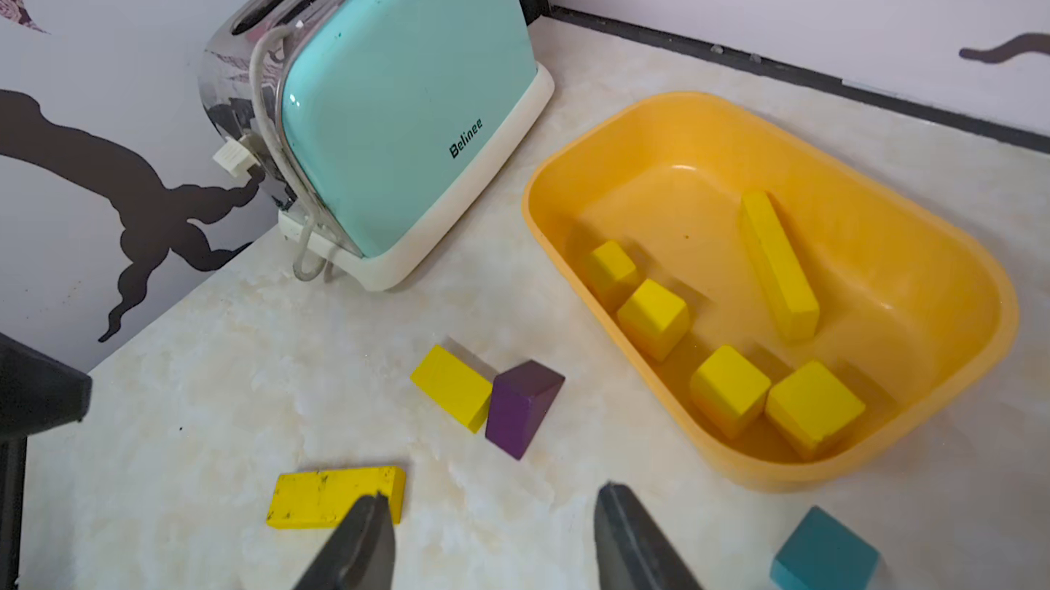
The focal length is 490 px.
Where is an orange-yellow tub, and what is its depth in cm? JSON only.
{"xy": [993, 312], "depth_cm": 21.9}
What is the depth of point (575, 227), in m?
0.394
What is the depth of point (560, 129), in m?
0.485
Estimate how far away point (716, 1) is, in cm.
48.4
